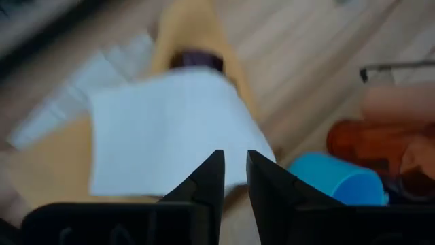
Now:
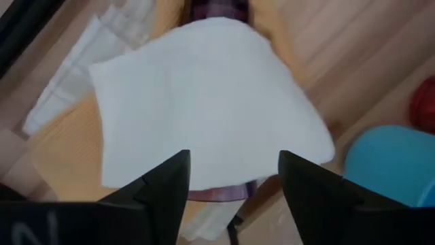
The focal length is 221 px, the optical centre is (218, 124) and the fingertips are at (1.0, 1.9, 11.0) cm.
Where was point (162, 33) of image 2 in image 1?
[156, 72]
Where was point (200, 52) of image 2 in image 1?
[189, 93]
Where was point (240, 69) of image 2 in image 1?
[216, 108]
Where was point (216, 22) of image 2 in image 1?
[201, 75]
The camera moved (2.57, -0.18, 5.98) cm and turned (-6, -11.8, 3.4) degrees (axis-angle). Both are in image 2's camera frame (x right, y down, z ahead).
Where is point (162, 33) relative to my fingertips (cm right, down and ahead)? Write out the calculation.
In image 1: (156, 72)
Lens distortion: small
Corrected for the turn = (156, 72) rotated by (6, 11.8, -3.4) degrees = (198, 52)
Parallax in x = 198 - 162 = 36 px
Pixels from centre = 198 - 218 = -20 px
Depth = (focal length * move right - pixels from centre * move ahead) / parallax = (221 * 2.57 - (-20) * 5.98) / 36 = (567.97 - (-119.6)) / 36 = 687.57 / 36 = 19.1 cm
Right of the camera ~ -5.0 cm
Down from the camera ~ -8.0 cm
From the fingertips = (right, down, depth) - fingertips = (-5.0, -8.0, 19.1) - (1.0, 1.9, 11.0) = (-6.0, -9.9, 8.1) cm
If I closed now, would that point be between the fingertips? no
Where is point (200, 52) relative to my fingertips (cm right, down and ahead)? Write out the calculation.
In image 1: (189, 93)
Lens distortion: small
Corrected for the turn = (189, 93) rotated by (6, 11.8, -3.4) degrees = (232, 70)
Parallax in x = 232 - 200 = 32 px
Pixels from centre = 232 - 218 = 14 px
Depth = (focal length * move right - pixels from centre * move ahead) / parallax = (221 * 2.57 - 14 * 5.98) / 32 = (567.97 - 83.72) / 32 = 484.25 / 32 = 15.1 cm
Right of the camera = (x - centre x) * depth / focal length = (200 - 218) * 15.1 / 221 = -1.2 cm
Down from the camera = (y - centre y) * depth / focal length = (52 - 124) * 15.1 / 221 = -4.9 cm
From the fingertips = (right, down, depth) - fingertips = (-1.2, -4.9, 15.1) - (1.0, 1.9, 11.0) = (-2.2, -6.8, 4.1) cm
If I closed now, would that point be between the fingertips? no
